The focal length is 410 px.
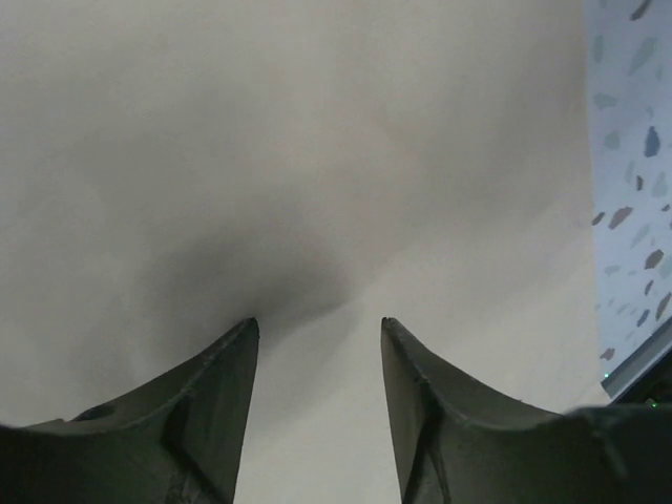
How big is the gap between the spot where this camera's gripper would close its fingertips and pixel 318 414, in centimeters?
6.3

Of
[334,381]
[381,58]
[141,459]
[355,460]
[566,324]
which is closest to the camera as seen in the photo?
[141,459]

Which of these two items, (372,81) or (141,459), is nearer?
(141,459)

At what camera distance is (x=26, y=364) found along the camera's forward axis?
11.8 centimetres

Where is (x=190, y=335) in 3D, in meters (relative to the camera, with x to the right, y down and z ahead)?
(-0.053, 0.028, 0.142)

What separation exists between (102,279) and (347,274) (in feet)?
0.279

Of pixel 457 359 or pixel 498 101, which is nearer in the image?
pixel 498 101

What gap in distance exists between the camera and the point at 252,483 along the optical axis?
0.608ft

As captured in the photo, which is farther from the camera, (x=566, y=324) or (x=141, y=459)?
(x=566, y=324)

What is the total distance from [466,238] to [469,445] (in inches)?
5.63

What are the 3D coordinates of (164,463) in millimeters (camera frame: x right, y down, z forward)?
(-29, 34, 66)

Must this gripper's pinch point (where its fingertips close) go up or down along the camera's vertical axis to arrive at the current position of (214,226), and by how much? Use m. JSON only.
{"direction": "up", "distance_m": 0.034}

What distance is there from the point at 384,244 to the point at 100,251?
10.0 cm

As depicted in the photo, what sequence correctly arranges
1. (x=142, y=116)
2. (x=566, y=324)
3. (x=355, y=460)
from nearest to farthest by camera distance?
(x=142, y=116)
(x=355, y=460)
(x=566, y=324)

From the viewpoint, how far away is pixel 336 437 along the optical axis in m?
0.200

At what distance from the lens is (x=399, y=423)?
0.366 ft

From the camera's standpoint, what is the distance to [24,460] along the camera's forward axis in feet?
0.135

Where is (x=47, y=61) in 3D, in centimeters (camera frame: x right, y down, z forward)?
(-7.0, -4.6, 9.6)

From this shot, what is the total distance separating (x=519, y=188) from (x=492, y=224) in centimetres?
2.0

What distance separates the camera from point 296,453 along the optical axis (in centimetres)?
19.1

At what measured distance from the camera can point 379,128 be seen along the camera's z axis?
145 mm

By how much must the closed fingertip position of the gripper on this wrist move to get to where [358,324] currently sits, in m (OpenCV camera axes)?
(0.015, 0.006, 0.029)

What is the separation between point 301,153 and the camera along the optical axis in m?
0.135

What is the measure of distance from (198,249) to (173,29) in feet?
0.205

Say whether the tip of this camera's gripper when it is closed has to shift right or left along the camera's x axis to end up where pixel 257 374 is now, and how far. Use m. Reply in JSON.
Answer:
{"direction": "left", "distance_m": 0.026}

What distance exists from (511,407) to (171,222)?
0.104 metres

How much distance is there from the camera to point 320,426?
0.630 ft
